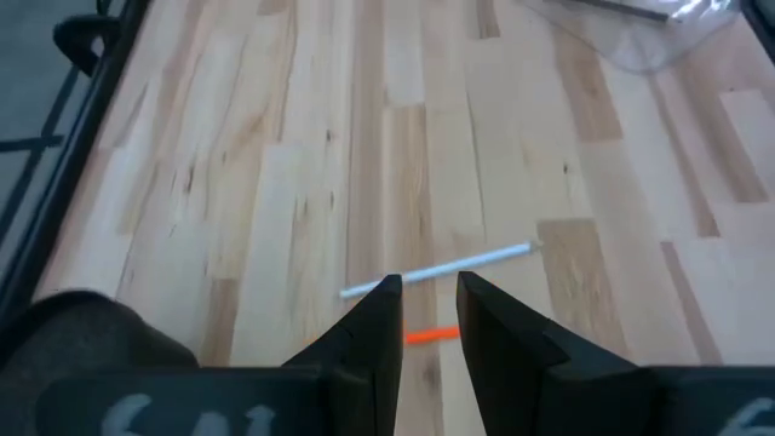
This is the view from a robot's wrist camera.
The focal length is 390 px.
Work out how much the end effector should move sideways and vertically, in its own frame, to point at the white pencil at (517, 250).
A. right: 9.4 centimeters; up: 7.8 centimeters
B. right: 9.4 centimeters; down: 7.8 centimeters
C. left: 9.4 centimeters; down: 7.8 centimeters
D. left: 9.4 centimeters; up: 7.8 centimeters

B

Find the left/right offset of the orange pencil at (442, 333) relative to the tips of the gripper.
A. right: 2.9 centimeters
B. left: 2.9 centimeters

A

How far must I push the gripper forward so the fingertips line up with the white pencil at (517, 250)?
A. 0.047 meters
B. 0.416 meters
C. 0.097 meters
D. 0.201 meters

D

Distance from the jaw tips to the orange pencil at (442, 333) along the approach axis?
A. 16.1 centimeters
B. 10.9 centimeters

A

